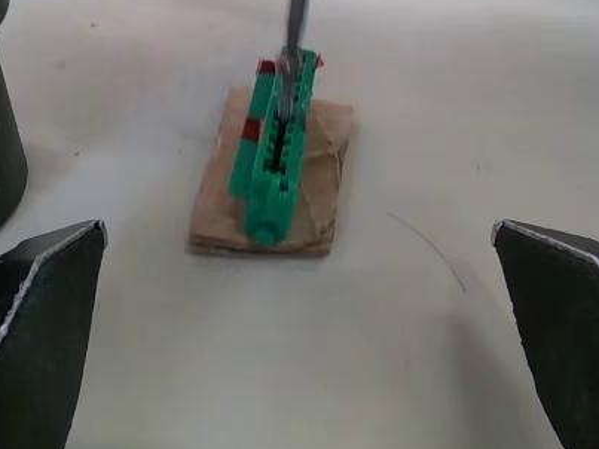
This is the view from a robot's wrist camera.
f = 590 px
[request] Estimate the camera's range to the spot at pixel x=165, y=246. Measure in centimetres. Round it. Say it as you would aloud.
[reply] Eleven centimetres
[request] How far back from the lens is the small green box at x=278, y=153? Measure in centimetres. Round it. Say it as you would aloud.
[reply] Eleven centimetres
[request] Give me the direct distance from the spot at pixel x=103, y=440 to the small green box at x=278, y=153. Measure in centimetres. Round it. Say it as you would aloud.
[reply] Six centimetres
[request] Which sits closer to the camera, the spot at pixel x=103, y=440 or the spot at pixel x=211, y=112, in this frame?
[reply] The spot at pixel x=103, y=440
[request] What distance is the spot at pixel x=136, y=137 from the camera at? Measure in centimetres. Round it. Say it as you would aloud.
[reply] Thirteen centimetres
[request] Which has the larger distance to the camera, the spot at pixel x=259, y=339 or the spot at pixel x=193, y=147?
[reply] The spot at pixel x=193, y=147
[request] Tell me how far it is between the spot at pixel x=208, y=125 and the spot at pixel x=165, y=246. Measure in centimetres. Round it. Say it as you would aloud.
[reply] Four centimetres
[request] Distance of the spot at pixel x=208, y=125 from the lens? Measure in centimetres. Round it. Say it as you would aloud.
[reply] Fourteen centimetres
